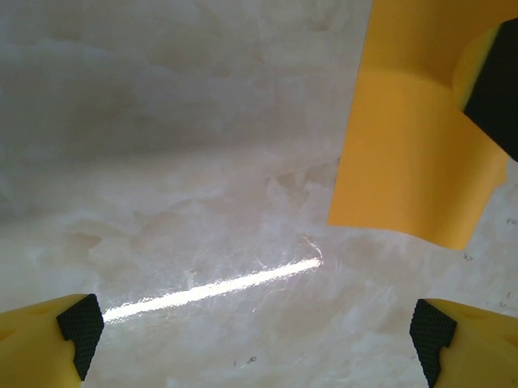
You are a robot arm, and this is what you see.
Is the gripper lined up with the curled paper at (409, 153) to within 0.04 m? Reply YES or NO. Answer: NO
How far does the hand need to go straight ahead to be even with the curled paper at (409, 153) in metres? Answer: 0.116 m
